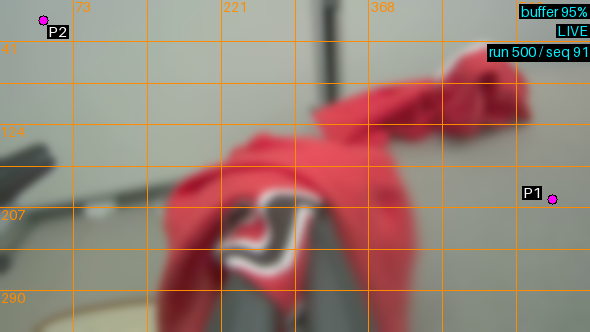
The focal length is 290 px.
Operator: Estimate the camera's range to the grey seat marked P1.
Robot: 24.8 cm
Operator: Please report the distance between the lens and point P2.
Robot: 56.8 cm
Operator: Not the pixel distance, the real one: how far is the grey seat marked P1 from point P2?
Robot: 89.9 cm
